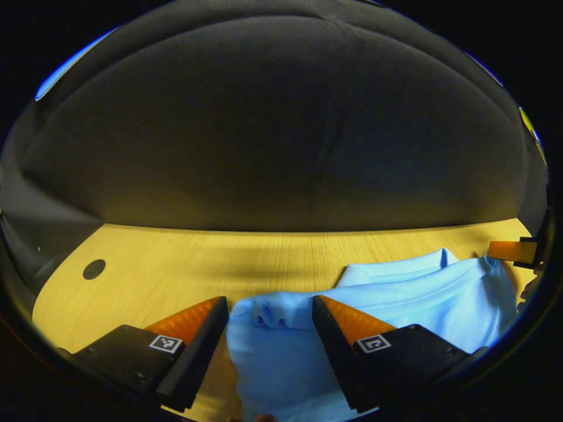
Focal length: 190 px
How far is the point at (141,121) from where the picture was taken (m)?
0.108 meters.
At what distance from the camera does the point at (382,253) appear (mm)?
205 millimeters.
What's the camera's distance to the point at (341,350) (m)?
0.065 meters.
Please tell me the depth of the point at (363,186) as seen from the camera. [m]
0.171 meters.
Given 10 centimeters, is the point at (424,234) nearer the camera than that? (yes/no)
No.
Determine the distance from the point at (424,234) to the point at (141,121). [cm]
37.0 centimeters.
